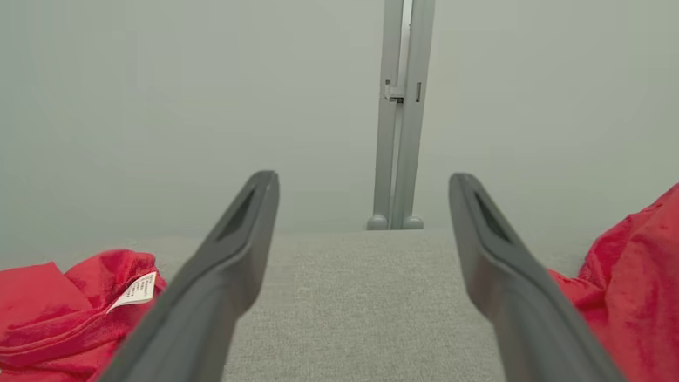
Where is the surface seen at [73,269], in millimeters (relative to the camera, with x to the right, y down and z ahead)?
(-208, 61, 340)

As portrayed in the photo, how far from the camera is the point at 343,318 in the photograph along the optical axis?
1.174 feet

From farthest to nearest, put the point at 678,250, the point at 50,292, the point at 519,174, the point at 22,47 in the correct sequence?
the point at 519,174
the point at 22,47
the point at 50,292
the point at 678,250

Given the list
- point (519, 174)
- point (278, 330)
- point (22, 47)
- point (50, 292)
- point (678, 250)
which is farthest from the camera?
point (519, 174)

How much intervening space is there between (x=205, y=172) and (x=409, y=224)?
0.395m

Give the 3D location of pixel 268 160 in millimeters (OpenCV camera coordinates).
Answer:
(-128, -57, 773)

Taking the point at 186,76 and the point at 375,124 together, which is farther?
the point at 375,124

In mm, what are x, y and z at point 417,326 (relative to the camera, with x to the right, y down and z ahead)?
(63, 109, 351)

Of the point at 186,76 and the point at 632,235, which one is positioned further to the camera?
the point at 186,76

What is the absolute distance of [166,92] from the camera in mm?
711

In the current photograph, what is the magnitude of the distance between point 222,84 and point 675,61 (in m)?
0.836

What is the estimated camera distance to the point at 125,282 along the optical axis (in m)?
0.354

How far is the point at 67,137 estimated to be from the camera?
723mm

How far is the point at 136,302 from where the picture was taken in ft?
0.989

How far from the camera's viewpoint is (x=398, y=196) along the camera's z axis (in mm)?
824

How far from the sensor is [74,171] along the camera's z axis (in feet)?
2.453

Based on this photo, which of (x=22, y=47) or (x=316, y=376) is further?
(x=22, y=47)

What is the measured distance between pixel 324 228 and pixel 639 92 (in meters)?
0.656

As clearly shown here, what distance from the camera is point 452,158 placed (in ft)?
2.625

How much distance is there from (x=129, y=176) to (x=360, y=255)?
0.506 metres

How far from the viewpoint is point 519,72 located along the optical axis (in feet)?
2.453

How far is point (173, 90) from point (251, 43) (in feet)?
0.506

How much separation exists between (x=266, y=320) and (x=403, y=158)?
0.500 m
